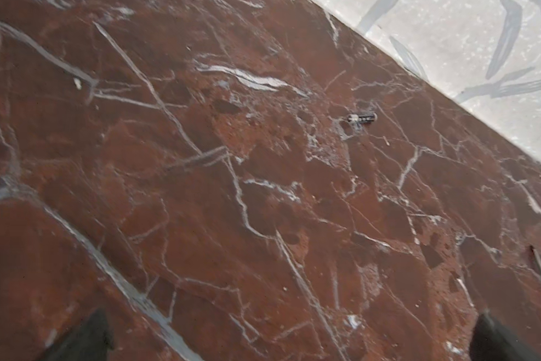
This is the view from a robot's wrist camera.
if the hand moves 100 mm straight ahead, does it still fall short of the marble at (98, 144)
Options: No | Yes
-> Yes
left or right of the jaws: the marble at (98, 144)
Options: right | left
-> left
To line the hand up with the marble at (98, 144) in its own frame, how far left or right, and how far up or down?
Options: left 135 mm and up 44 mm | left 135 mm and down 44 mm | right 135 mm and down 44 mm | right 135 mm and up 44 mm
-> left 135 mm and down 44 mm
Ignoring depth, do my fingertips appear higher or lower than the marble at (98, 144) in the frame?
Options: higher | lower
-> lower
